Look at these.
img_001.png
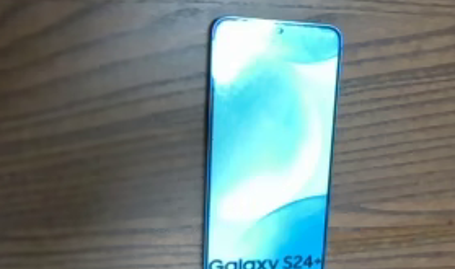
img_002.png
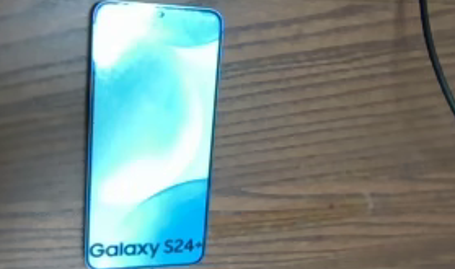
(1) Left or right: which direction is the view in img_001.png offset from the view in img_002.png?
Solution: left
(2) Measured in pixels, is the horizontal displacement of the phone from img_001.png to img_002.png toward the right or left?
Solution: left
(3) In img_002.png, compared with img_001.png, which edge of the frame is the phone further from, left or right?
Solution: right
